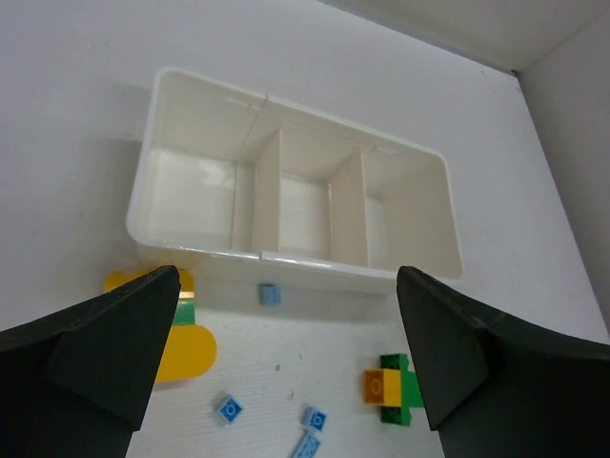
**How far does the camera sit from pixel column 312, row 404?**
Roughly 33.3 cm

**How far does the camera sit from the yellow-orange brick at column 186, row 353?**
Roughly 27.2 cm

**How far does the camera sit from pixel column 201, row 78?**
Roughly 28.5 cm

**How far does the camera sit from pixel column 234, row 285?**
Roughly 33.8 cm

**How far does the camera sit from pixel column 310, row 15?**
Roughly 51.0 cm

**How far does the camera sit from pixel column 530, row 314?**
Roughly 51.2 cm

